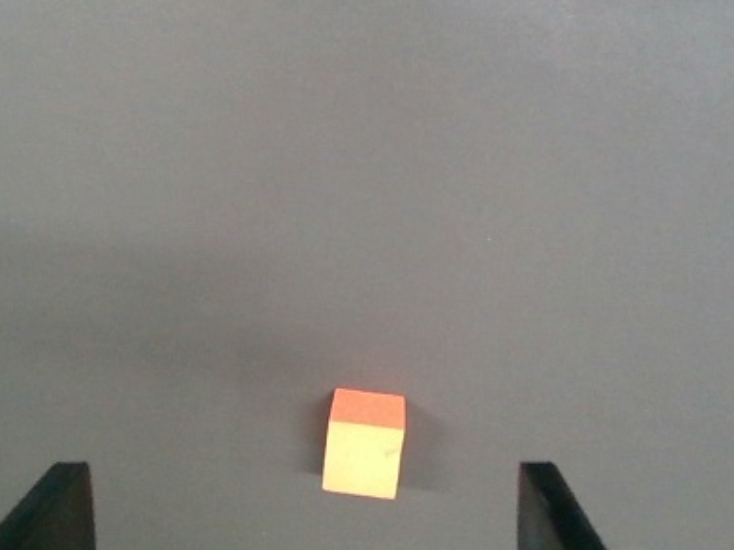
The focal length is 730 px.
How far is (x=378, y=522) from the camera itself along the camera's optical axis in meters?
0.68

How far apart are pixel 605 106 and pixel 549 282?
14.9 cm

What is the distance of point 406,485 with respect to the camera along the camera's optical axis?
0.66 m

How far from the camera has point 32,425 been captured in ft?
2.17

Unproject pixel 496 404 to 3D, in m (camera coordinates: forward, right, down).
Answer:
(0.639, 0.111, 0.111)

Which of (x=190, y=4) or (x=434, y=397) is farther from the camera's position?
(x=434, y=397)

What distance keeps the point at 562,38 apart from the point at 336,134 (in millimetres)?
190

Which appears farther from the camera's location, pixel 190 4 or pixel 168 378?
pixel 168 378

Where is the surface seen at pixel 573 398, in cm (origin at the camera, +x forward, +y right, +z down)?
(63.5, 17.6, 10.5)

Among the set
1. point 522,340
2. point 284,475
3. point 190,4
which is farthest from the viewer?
point 284,475

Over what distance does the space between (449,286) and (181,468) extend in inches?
11.68

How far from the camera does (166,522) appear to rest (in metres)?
0.68

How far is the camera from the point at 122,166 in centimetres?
59.5

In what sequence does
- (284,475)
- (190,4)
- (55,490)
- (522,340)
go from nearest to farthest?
(55,490)
(190,4)
(522,340)
(284,475)

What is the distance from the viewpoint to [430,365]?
0.63 meters

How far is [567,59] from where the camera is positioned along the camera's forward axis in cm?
56.0

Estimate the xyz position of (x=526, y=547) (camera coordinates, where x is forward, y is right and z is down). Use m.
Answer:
(0.147, 0.031, 0.053)

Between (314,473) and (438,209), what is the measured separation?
26.5 centimetres

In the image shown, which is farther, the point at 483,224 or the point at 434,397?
the point at 434,397

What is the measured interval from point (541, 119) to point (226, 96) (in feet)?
0.83

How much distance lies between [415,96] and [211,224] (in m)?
0.20

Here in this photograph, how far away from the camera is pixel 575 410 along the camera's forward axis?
2.093ft

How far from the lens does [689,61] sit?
0.56 m
